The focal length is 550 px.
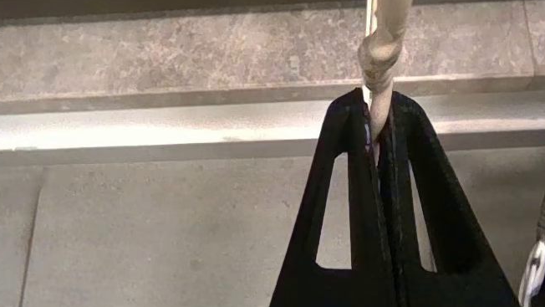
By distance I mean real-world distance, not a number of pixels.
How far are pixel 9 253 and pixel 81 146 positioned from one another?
203 mm

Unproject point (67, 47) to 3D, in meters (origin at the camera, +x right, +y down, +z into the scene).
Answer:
(-0.229, -0.120, 0.627)

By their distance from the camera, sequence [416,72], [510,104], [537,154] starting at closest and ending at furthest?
[416,72]
[510,104]
[537,154]

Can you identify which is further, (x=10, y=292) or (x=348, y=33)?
(x=10, y=292)

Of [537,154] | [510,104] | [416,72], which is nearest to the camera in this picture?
[416,72]

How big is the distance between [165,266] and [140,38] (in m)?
0.359

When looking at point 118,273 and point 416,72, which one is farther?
point 118,273

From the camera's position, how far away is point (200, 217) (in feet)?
2.747

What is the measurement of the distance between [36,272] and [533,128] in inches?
29.57

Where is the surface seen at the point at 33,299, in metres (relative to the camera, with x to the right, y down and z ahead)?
(-0.349, 0.214, 0.839)

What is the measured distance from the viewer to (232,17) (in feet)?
1.998

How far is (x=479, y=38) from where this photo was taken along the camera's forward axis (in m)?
0.561

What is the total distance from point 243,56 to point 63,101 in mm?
207

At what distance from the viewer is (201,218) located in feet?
2.746

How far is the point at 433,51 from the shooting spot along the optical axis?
1.855ft

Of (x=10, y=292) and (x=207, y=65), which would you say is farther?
(x=10, y=292)

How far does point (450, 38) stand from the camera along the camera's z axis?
1.858 feet

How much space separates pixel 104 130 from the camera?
31.36 inches

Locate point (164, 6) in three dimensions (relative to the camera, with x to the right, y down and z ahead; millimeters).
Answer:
(-116, -159, 592)

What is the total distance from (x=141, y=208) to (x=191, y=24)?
0.350 m

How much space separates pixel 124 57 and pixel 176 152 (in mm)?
249

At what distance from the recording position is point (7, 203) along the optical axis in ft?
2.924

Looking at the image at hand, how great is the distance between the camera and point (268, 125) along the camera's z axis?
763mm
